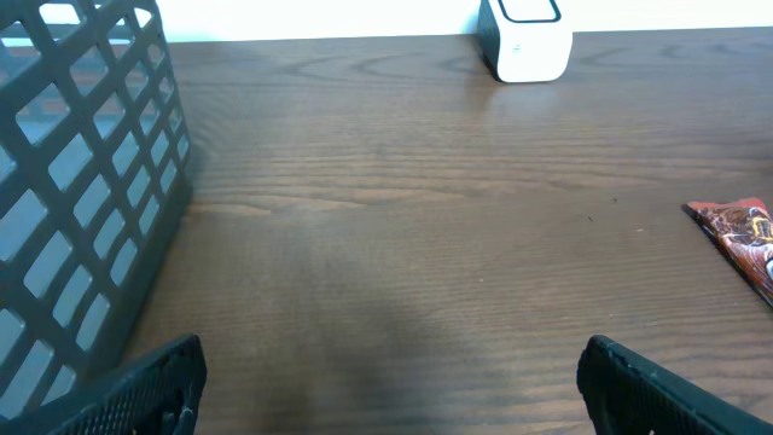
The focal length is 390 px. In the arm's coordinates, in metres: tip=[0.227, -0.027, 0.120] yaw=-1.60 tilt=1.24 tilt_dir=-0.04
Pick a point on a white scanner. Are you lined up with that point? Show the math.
White scanner: at (524, 32)
Going straight down, the gripper lands: below the image
Error right in the image ~ 0.151 m
Error up in the image ~ 0.406 m
Image right, in the arm's axes = (cos(yaw), sin(yaw)) = (cos(-1.60), sin(-1.60)) = (-0.029, -1.000)
Image up, in the arm's axes = (-sin(yaw), cos(yaw)) = (1.000, -0.029)
Move = error right * image right + error up * image up = 0.151 * (-0.029, -1.000) + 0.406 * (1.000, -0.029) = (0.402, -0.163) m
Goal = tip + move = (0.227, -0.027) + (0.402, -0.163) = (0.629, -0.190) m
Length of the move = sqrt(0.402**2 + (-0.163)**2) = 0.434 m
Lined up (within 0.02 m)? 0.434 >= 0.02, so no
